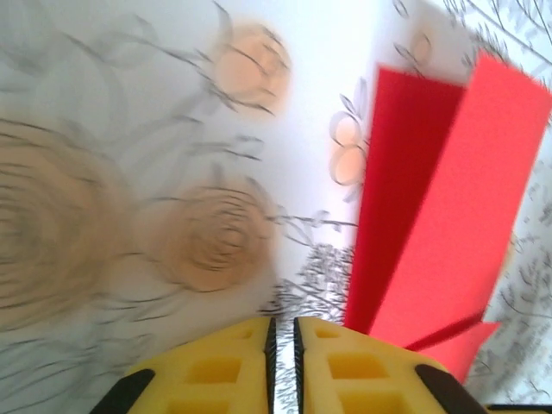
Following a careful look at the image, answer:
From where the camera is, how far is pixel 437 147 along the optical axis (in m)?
0.113

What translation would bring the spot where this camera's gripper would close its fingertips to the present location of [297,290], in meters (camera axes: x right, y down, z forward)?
(0.004, -0.010, 0.004)

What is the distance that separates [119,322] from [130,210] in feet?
0.082

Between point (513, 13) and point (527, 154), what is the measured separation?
0.054 m

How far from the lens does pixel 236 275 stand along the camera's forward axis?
0.085 meters

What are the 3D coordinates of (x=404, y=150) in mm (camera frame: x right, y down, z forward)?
(40, -18, 106)

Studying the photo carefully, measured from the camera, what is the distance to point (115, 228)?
67 mm

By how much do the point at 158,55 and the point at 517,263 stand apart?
19.9 cm

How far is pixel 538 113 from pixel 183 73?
138mm

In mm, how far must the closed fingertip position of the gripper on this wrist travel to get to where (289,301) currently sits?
8

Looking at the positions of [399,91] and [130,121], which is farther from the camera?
[399,91]

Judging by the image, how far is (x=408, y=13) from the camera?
3.71 inches

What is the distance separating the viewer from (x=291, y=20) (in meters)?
0.076

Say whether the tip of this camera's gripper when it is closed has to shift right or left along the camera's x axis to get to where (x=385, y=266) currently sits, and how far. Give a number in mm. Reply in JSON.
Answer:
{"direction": "right", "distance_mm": 34}

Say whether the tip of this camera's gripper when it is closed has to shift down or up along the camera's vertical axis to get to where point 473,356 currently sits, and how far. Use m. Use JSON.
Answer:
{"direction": "down", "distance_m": 0.044}

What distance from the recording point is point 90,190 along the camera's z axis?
0.208 ft

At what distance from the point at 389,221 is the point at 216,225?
0.059m

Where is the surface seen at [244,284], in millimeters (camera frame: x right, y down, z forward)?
(-9, 20, 87)

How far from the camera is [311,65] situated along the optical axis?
0.269 feet

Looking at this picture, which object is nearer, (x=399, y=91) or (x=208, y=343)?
(x=208, y=343)

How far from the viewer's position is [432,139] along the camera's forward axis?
111 mm

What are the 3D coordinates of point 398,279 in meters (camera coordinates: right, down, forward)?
(0.042, 0.025, 0.118)

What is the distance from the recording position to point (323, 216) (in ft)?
0.316

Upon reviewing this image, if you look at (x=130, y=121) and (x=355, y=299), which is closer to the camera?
(x=130, y=121)

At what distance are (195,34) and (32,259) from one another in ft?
0.173
